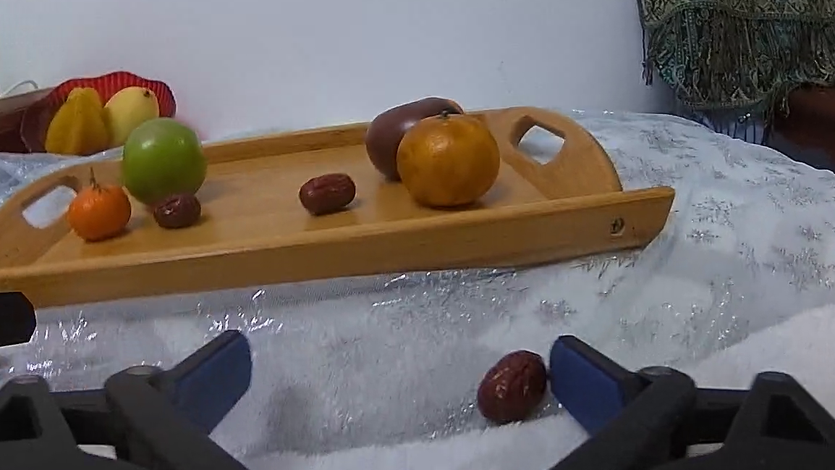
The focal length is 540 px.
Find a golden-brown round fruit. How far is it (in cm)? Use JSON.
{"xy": [450, 157], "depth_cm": 26.8}
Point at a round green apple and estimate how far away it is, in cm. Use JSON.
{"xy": [164, 164], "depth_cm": 31.5}
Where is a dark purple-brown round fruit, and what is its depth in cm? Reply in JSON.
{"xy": [510, 392], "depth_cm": 14.6}
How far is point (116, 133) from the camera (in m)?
0.576
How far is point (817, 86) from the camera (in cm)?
60.5
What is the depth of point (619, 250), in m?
0.238
